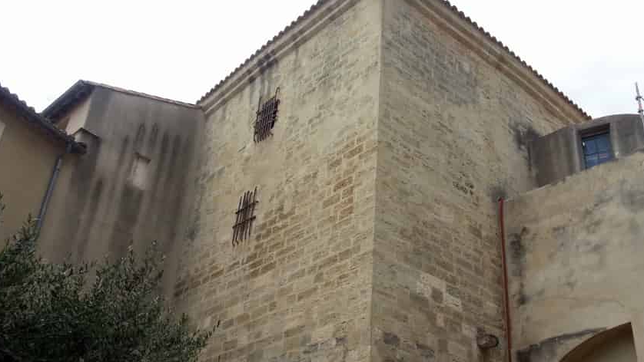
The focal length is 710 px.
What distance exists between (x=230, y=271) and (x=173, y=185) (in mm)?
2716

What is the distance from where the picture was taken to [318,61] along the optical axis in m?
10.9

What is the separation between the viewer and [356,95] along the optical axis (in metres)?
9.80

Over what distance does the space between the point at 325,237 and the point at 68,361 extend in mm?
3904

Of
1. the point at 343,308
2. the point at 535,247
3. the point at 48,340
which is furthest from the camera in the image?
the point at 535,247

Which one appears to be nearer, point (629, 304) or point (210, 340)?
point (629, 304)

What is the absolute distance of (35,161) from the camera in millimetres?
10415

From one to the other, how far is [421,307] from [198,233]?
4.57m

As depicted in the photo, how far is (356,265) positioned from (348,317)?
627mm

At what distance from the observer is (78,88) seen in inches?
476

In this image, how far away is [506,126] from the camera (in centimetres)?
1145

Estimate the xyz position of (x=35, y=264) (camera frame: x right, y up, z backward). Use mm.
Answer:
(-2470, -726, -6163)

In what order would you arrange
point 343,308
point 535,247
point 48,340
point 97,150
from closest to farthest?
point 48,340, point 343,308, point 535,247, point 97,150

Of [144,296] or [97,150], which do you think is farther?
[97,150]

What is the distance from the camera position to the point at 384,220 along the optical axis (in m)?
8.48

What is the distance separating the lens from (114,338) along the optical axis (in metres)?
6.03

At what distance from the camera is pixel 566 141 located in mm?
11446

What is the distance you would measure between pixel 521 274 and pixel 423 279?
71.5 inches

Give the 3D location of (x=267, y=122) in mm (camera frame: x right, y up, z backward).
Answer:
(-887, 950, -11464)

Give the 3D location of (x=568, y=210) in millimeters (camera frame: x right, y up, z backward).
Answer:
(3316, -398, -9499)

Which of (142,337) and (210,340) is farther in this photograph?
(210,340)

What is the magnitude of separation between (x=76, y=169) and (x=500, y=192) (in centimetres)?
647

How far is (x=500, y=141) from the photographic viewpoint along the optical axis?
11120mm
